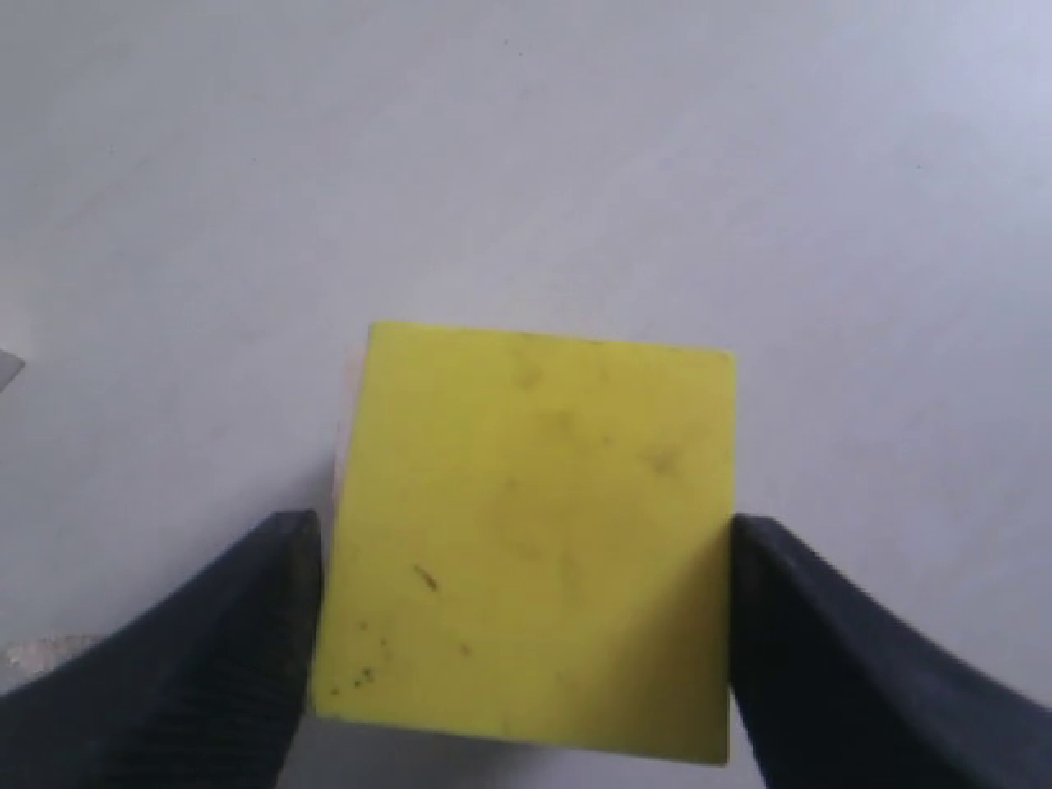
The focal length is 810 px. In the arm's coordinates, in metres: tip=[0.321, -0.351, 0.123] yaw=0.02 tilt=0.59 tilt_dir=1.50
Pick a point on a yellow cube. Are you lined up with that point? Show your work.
Yellow cube: at (528, 590)
Going straight down, the gripper lands at: (534, 573)
Gap right in the picture ≈ -0.001 m
Gap up in the picture ≈ -0.002 m
Picture right, in the arm's axes = (cos(yaw), sin(yaw)) = (cos(0.02), sin(0.02)) = (1.000, 0.020)
Picture up, in the arm's axes = (-sin(yaw), cos(yaw)) = (-0.020, 1.000)
Move = gap right × picture right + gap up × picture up = -0.001 × (1.000, 0.020) + (-0.002) × (-0.020, 1.000) = (-0.001, -0.002) m
Goal = tip + move = (0.321, -0.351) + (-0.001, -0.002) = (0.320, -0.353) m
Distance to move = √((-0.001)² + (-0.002)²) = 0.002 m
Lined up (within 0.02 m)? 0.002 < 0.02, so yes
